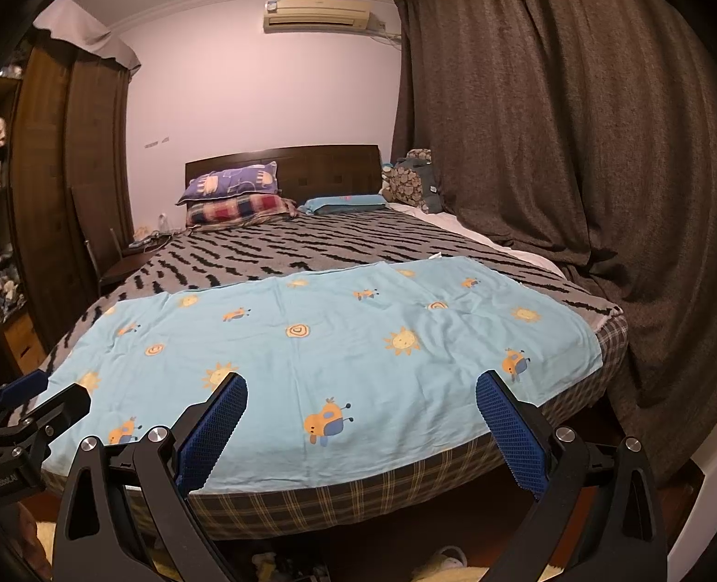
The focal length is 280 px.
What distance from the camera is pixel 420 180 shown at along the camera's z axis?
1.725m

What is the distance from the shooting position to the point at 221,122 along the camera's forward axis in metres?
1.628

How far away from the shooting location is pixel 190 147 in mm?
1621

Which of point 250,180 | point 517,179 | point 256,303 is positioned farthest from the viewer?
point 250,180

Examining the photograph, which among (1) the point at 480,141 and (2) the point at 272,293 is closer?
(2) the point at 272,293

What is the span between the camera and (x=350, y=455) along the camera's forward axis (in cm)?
27.8

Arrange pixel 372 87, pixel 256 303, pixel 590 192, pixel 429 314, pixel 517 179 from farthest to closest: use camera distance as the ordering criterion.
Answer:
pixel 372 87 → pixel 517 179 → pixel 590 192 → pixel 256 303 → pixel 429 314

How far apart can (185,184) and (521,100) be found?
6.920 ft

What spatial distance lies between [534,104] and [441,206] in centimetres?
92.1

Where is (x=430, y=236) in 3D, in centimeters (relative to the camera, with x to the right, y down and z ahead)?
(29.9, -22.8, 115.0)

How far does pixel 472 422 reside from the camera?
314 mm

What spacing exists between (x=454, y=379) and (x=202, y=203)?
1.667 meters

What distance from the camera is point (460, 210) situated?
138.2cm

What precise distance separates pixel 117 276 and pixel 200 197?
680 mm

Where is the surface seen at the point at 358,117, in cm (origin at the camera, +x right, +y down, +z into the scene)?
(-0.3, -133.9, 190.3)

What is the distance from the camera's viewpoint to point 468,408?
32.2cm

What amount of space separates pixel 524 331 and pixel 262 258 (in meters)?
0.813

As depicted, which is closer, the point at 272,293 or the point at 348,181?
the point at 272,293

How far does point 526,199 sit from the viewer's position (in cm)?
98.4

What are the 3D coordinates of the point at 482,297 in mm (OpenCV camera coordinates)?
(273, 14, 584)

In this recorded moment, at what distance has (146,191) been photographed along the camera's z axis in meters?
1.616

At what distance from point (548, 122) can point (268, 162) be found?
1744 mm

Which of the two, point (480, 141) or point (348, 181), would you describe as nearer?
point (480, 141)
